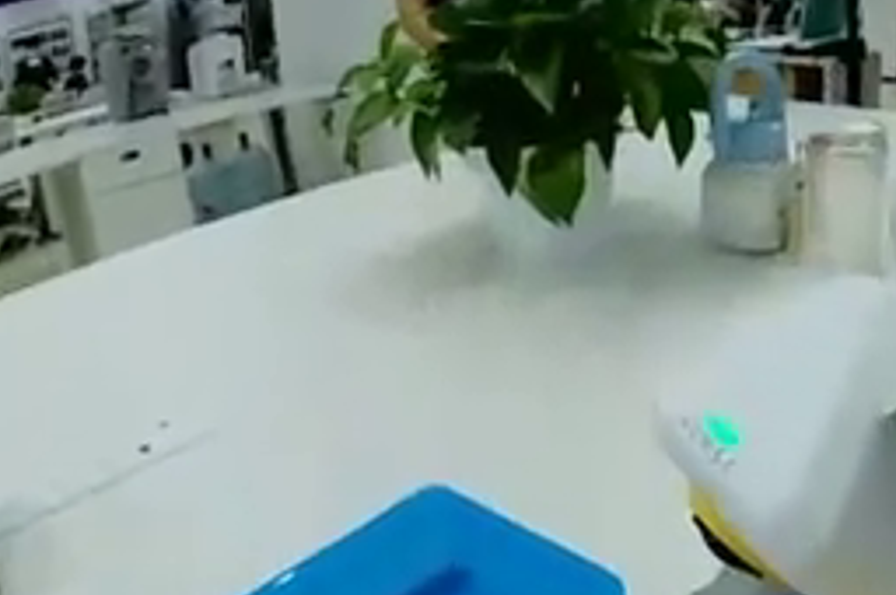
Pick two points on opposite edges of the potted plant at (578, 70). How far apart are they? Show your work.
Real size ≈ 33.3 cm
Edge pixels: (416, 160), (702, 3)
Size in the image = sqrt((702 - 416)^2 + (160 - 3)^2) = 326 px
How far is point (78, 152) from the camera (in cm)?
221.1
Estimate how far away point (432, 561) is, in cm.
35.5
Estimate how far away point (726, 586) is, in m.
0.181
